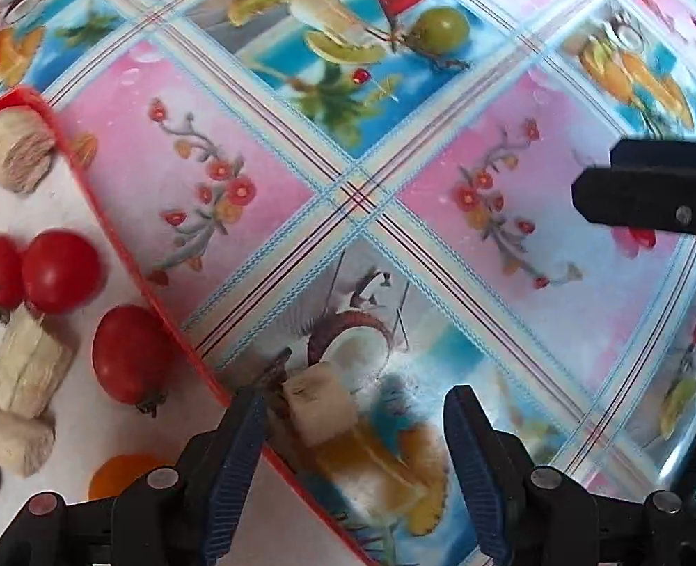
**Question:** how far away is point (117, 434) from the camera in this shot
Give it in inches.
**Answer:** I'd estimate 5.5 in.

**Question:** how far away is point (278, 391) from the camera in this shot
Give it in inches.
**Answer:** I'd estimate 6.1 in.

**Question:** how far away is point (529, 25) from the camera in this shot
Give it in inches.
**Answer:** I'd estimate 8.1 in.

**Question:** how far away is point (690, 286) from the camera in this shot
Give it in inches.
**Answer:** I'd estimate 7.1 in.

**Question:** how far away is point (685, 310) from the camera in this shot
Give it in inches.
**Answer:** I'd estimate 7.0 in.

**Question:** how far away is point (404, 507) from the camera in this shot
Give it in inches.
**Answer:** I'd estimate 5.9 in.

